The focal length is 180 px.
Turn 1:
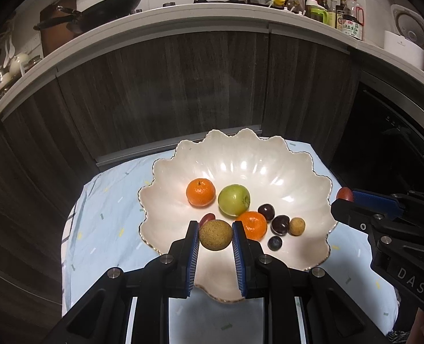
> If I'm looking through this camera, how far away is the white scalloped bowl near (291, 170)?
Roughly 294 millimetres
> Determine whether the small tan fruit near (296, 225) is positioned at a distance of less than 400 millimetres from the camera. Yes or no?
Yes
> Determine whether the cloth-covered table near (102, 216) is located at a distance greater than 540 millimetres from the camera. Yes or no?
No
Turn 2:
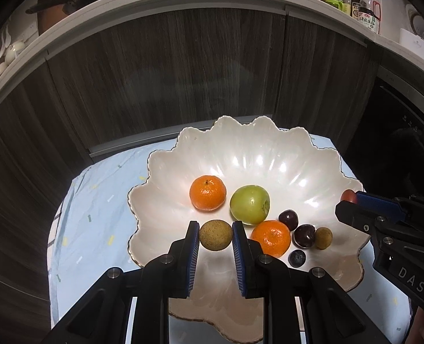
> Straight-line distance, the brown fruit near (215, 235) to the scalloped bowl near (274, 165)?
Roughly 195 millimetres
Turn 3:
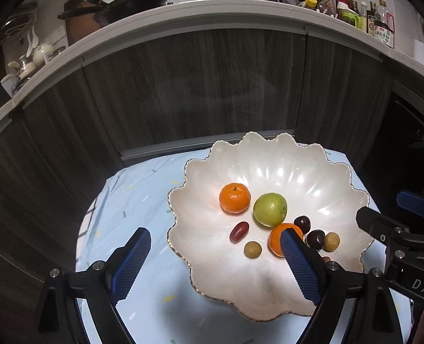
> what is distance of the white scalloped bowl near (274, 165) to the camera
Roughly 303 millimetres
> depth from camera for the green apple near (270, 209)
Roughly 221 millimetres
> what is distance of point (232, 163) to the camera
Roughly 302 millimetres
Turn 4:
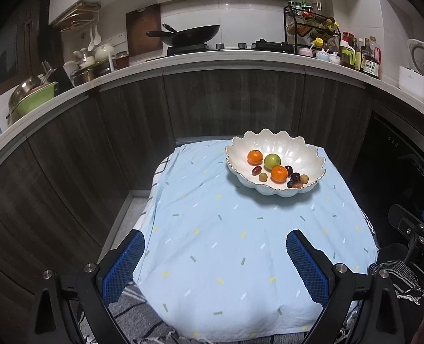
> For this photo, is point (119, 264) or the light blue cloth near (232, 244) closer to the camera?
Point (119, 264)
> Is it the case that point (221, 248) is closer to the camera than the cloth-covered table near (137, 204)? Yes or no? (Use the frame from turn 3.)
Yes
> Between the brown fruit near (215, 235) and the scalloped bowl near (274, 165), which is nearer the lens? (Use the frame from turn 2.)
The brown fruit
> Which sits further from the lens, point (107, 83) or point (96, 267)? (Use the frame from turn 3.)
Point (107, 83)
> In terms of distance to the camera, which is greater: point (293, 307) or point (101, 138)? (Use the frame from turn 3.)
Point (101, 138)
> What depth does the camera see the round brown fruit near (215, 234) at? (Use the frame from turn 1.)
Roughly 106 millimetres
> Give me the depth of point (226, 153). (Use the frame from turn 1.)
Roughly 334 millimetres
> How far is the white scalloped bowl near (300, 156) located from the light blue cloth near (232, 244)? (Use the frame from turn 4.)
Roughly 364 millimetres
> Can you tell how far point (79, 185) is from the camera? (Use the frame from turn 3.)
Roughly 615 millimetres
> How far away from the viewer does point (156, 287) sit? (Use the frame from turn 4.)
Roughly 259 millimetres
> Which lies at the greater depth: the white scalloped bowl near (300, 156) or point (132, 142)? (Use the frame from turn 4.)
Point (132, 142)
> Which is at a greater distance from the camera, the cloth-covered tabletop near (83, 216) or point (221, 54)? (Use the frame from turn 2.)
Point (221, 54)
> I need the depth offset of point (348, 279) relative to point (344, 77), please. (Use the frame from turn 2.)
Roughly -296 millimetres
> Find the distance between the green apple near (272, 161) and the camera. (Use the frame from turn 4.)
Roughly 475 millimetres
